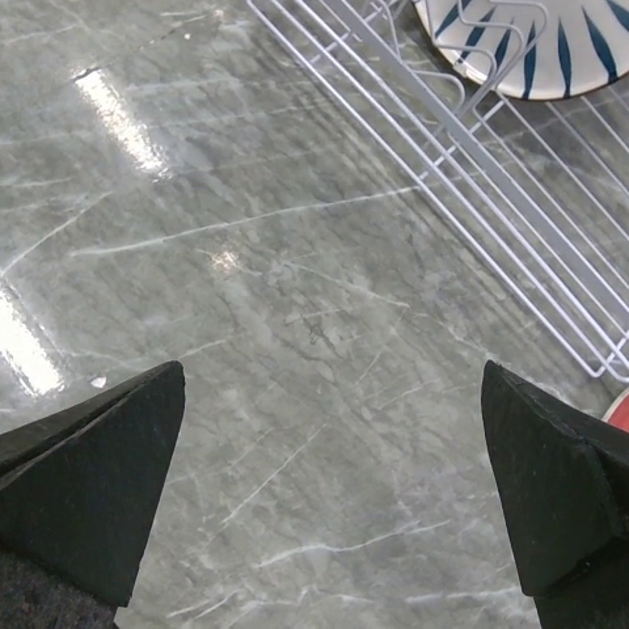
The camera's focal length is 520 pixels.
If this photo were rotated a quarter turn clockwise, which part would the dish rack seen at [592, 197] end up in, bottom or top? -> Bottom
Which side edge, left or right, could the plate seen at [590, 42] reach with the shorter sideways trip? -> Right
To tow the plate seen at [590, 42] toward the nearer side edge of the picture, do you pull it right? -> Yes
